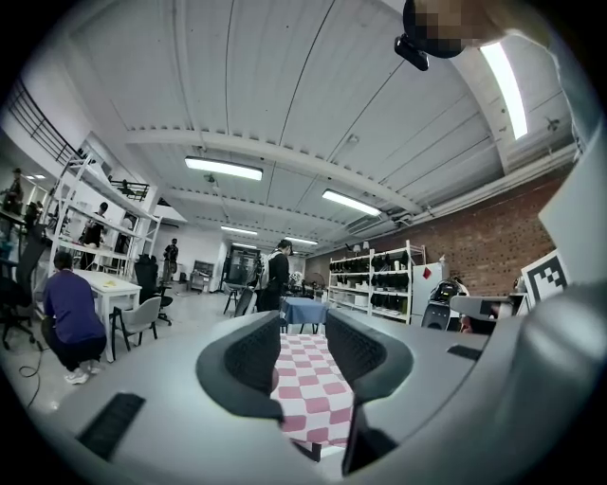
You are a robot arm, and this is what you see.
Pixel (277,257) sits 5.5 feet from the camera.
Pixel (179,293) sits 12.2 feet from the camera.
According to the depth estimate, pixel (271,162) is 6.8 feet from the camera.
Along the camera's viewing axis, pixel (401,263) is 7.7 feet out.
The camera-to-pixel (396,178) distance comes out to 6.7 feet.
